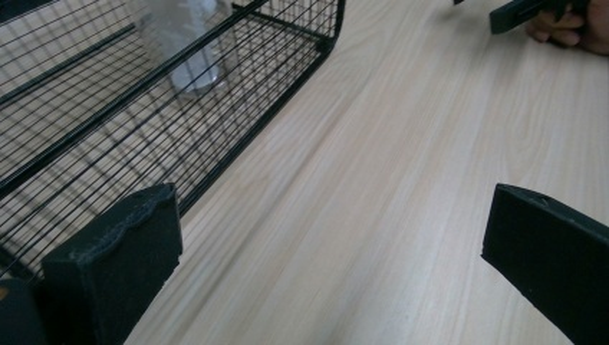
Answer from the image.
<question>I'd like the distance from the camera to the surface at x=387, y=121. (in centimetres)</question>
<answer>28.2 centimetres</answer>
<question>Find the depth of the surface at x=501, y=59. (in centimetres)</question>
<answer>34.0 centimetres</answer>
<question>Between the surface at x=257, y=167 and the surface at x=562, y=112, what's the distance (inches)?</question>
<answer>11.4 inches</answer>
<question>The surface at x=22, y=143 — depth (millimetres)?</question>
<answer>250 millimetres</answer>
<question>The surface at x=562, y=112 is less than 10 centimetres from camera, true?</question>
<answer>No</answer>
